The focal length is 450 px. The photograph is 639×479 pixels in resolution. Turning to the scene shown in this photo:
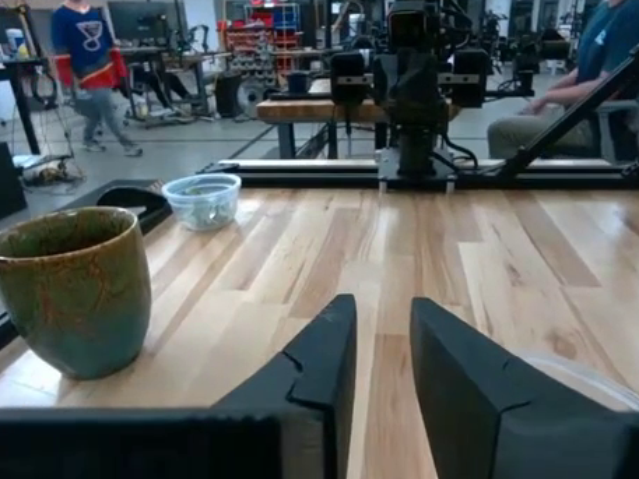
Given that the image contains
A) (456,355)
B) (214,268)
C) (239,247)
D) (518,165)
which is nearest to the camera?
(456,355)

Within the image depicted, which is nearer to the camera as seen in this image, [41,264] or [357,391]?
[41,264]

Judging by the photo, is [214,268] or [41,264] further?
[214,268]

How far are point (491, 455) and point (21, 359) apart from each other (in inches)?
16.87

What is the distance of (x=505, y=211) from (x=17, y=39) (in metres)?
4.490

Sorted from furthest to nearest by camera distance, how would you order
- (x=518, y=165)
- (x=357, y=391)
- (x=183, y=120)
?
(x=183, y=120) > (x=518, y=165) > (x=357, y=391)

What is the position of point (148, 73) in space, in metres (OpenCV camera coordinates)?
(-1.768, -1.731, 4.814)

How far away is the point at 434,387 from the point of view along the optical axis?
9.0cm

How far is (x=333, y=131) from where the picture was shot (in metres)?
2.370

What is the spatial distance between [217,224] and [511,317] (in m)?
0.397

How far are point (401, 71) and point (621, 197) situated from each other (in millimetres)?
392

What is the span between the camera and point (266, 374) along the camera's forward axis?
0.070 meters

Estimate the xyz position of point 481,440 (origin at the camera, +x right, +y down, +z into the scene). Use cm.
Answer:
(2.5, 3.1, 6.8)

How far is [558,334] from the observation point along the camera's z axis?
371mm

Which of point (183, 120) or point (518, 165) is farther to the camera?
point (183, 120)

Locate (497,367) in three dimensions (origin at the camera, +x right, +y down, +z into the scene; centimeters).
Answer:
(2.8, 2.0, 6.9)

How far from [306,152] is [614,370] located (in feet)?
5.881

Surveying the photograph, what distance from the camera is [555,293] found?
1.397 feet

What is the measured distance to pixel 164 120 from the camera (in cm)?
493.4

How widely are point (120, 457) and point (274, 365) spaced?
0.038 meters

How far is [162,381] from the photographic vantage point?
354 millimetres

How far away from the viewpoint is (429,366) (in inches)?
3.65

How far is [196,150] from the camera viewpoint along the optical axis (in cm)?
396.9
